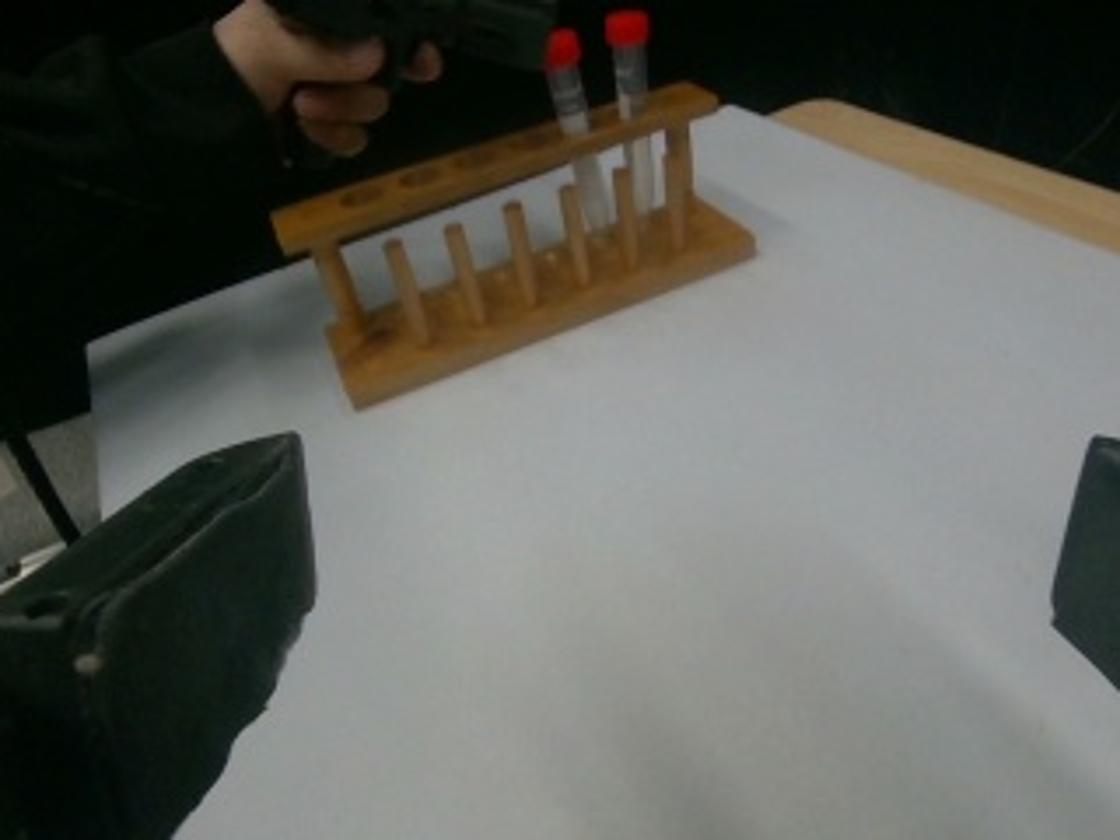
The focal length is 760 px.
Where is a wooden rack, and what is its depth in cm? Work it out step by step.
Pixel: (449, 323)
Opposite edges: (489, 146), (552, 335)
Apparent span = √((552 - 489)² + (335 - 146)²) = 199 px
Real span ≈ 10.3 cm
Depth = focal length × real span / apparent span = 760 × 10.3 / 199 = 39.3 cm
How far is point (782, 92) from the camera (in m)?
1.504
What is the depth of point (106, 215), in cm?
36.0
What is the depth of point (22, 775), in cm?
5.6
